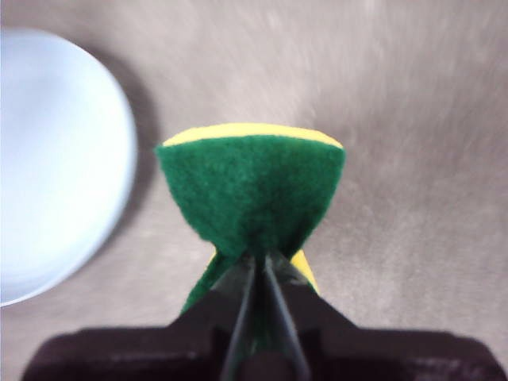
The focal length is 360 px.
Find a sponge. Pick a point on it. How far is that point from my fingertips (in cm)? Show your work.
Where the fingertips would meet: at (260, 258), depth ≈ 13.4 cm
Sponge: at (252, 186), depth ≈ 13.0 cm
Forward = object depth - fingertip depth = 13.0 - 13.4 = -0.4 cm
Right of the fingertips ≈ -0.3 cm
Down from the fingertips ≈ -2.7 cm
Straight-line distance = √(forward² + right² + down²) = √((-0.4)² + (-0.3)² + (-2.7)²) = 2.7 cm
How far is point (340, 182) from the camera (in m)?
0.25
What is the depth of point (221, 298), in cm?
9.2
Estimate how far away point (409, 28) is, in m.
0.27
